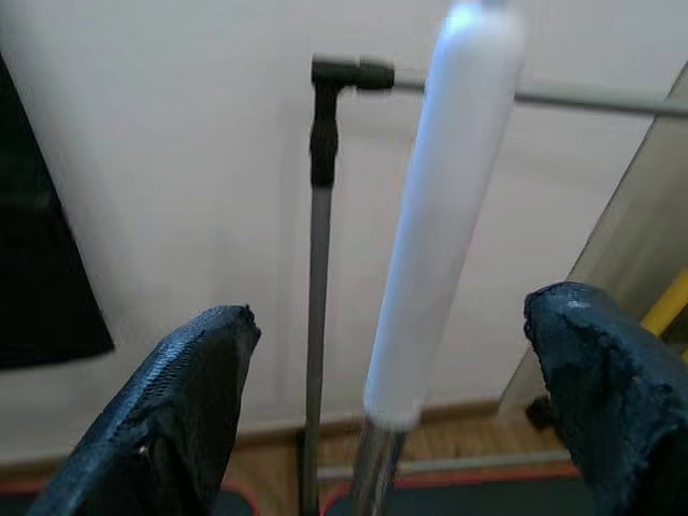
Tell me how far it is between pixel 277,219 and pixel 33,85. Answer in cm. Round it.

They're about 28 cm apart.

From the camera, how far is pixel 277,219, in cm? Round it.

56 cm.

how far away is pixel 132,218 from pixel 46,196
Answer in cm. Round it.

Close to 9 cm.

How far is pixel 52,221 from me, looking through this camera, in cm? Round it.

Depth: 48 cm.

Quick one: pixel 57,81 or pixel 132,218, which is farther out from the camera?

It's pixel 132,218.

